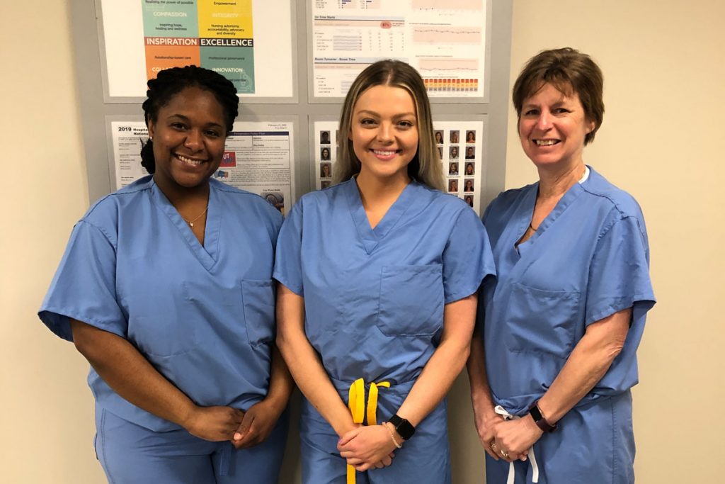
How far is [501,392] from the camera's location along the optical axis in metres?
1.21

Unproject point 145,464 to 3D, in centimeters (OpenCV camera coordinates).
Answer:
(-53, 55, 115)

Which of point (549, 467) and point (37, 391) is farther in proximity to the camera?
point (37, 391)

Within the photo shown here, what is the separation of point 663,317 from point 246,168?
1526 millimetres

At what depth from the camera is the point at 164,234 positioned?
1.14 m

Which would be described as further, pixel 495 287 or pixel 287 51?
pixel 287 51

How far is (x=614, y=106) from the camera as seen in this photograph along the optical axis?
155cm

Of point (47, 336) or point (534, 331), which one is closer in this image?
point (534, 331)

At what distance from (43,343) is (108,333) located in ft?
2.22

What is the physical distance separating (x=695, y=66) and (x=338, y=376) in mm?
1526

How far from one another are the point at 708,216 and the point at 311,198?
138 cm

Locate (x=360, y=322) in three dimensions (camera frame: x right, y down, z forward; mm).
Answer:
(-6, 191, 1112)

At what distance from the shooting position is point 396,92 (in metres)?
1.13

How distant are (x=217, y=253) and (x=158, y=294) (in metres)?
0.17

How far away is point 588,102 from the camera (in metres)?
1.10

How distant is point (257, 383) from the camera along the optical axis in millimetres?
1229

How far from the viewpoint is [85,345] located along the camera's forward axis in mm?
1068

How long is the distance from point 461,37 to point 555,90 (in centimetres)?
47

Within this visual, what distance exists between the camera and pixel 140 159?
56.4 inches

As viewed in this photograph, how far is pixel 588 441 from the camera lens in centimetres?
111

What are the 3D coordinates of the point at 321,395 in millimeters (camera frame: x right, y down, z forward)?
(-101, 373, 1141)
